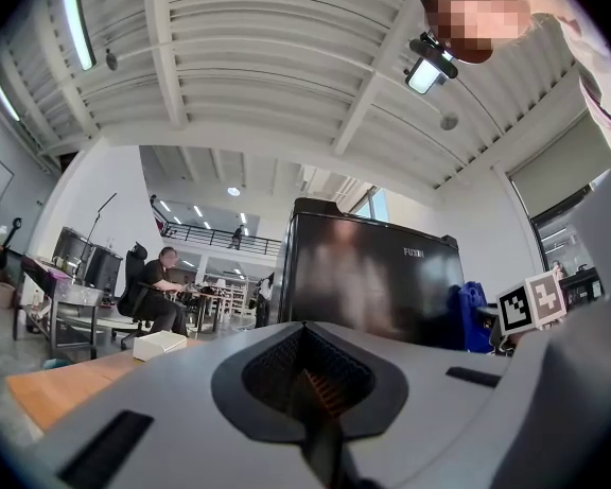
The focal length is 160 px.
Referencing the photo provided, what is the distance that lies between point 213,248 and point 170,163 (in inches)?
133.03

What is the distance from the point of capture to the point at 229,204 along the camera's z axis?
17.520 feet

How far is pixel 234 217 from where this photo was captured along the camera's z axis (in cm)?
567.4

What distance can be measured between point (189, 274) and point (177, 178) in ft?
11.905

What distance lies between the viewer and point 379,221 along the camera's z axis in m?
0.253

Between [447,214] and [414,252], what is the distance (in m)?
2.783

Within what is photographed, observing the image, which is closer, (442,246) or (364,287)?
(364,287)

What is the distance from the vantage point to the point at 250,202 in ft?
18.218

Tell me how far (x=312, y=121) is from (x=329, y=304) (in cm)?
197.5

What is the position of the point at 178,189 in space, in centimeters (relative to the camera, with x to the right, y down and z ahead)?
(-467.5, -204.5, 483.6)

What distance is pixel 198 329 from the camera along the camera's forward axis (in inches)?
103.55

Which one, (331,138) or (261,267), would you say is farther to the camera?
(261,267)

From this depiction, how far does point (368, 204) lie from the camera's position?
489.6 cm

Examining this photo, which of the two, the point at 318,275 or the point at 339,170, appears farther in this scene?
the point at 339,170

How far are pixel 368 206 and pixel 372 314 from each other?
5329 mm

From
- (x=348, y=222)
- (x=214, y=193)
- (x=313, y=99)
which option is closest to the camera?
(x=348, y=222)

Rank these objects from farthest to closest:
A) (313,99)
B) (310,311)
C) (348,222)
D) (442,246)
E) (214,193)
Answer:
1. (214,193)
2. (313,99)
3. (442,246)
4. (348,222)
5. (310,311)

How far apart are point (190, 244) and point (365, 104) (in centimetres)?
621.8

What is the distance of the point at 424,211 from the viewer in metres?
2.497

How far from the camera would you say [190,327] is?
8.882 feet

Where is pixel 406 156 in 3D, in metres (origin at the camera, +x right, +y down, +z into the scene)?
(1.378, -1.197, 1.815)

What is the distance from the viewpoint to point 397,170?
2.031m

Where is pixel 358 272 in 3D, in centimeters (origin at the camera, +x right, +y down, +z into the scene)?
(7.3, 3.9, 21.7)
